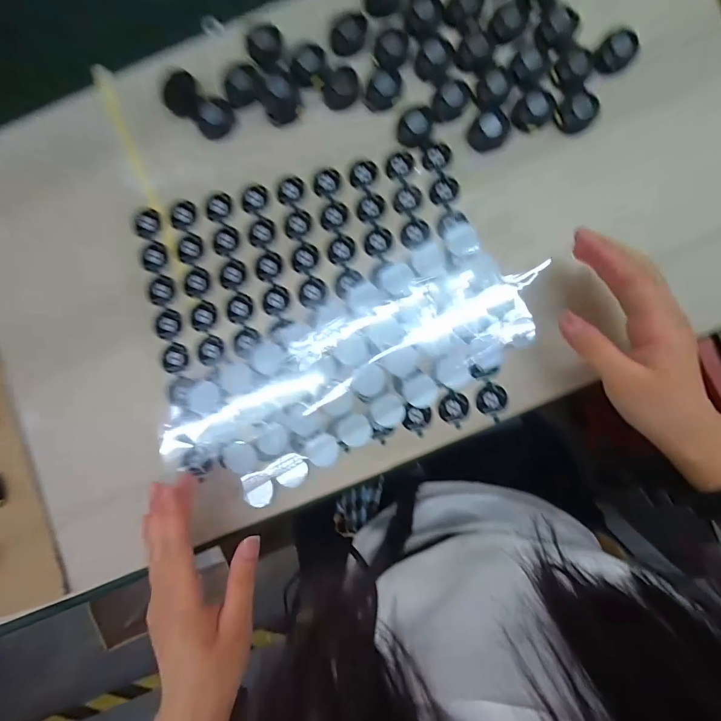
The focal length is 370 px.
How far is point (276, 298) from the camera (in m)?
0.29
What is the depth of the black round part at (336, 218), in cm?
28.8
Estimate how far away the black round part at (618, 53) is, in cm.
27.7
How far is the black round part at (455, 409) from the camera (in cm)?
28.2
